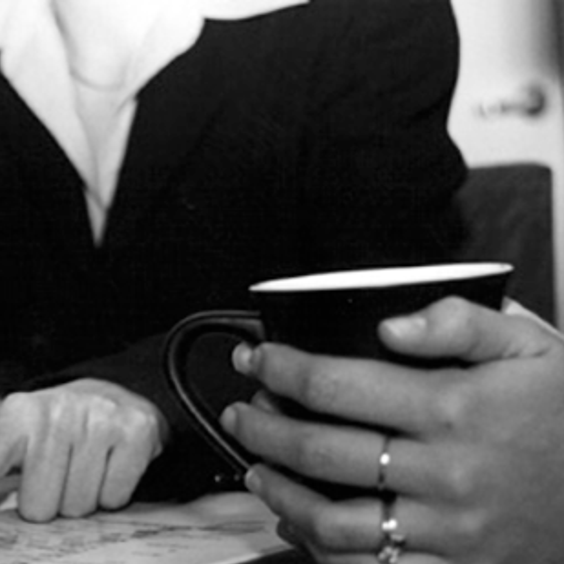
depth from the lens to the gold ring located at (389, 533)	75.1 centimeters
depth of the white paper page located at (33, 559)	85.4 centimeters
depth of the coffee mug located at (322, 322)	73.7 centimeters
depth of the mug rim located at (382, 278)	81.6 centimeters
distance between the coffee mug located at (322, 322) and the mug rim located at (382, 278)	8.5 centimeters
